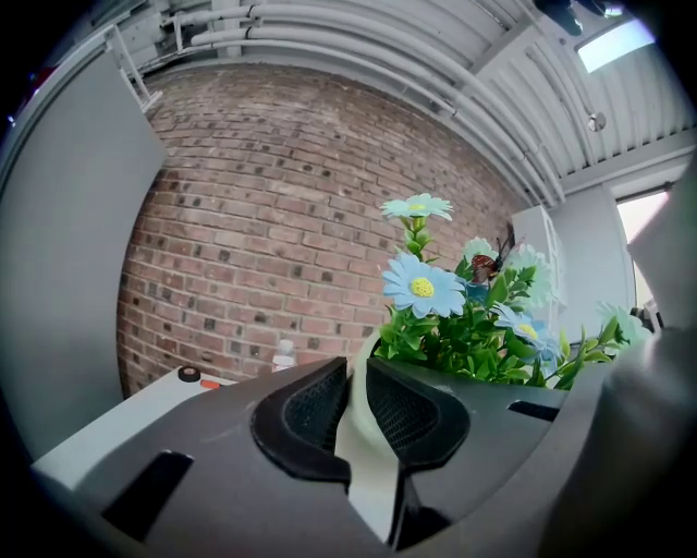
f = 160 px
Give the depth of the surface at (309, 201) relative to the camera.
(A) 36.7 cm
(B) 57.3 cm
B
Range to the surface at (251, 355)?
(A) 103.3 cm
(B) 47.3 cm
(C) 225.9 cm
B
What's the range from the camera to the surface at (370, 134)?
(A) 68.3 cm
(B) 99.7 cm
A
Between the surface at (485, 168) and the surface at (251, 355), what's the distance?
(A) 25.2 cm
(B) 196.1 cm
(C) 49.9 cm
(D) 99.0 cm
B
Need depth of the surface at (485, 168) from the camera.
(A) 181.1 cm
(B) 100.6 cm
B
Please tell me the depth of the surface at (331, 174) as seen from the camera.
(A) 41.5 cm
(B) 60.5 cm
(C) 28.5 cm
B
